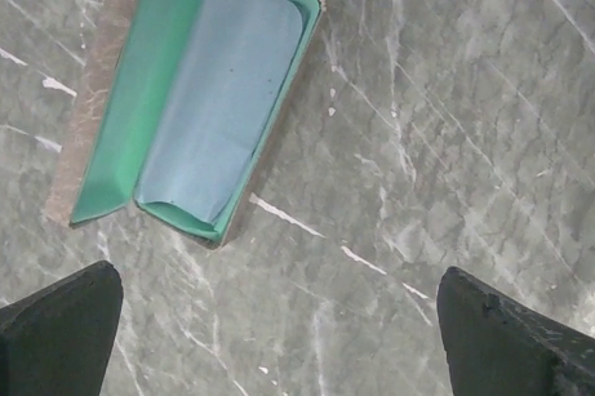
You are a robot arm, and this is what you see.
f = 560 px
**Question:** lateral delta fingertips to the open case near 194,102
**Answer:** left by 0.057m

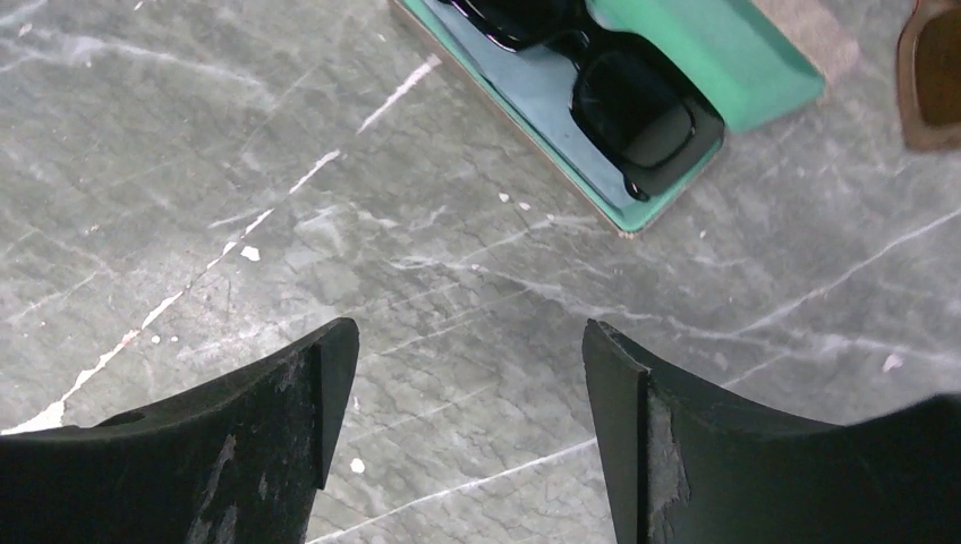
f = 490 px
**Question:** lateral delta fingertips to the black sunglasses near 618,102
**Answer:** right by 0.060m

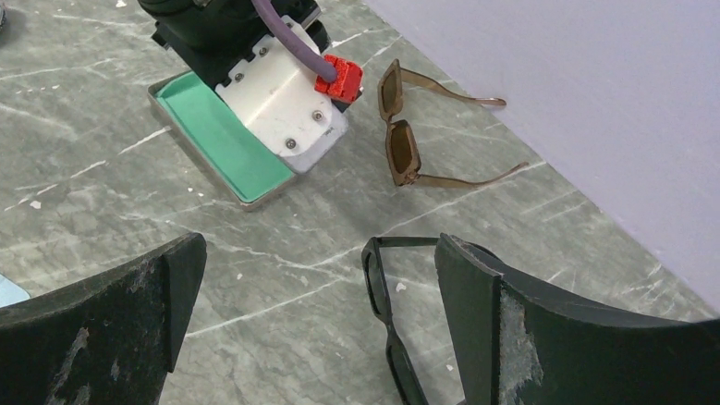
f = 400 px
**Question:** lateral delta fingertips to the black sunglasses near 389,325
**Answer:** right by 0.051m

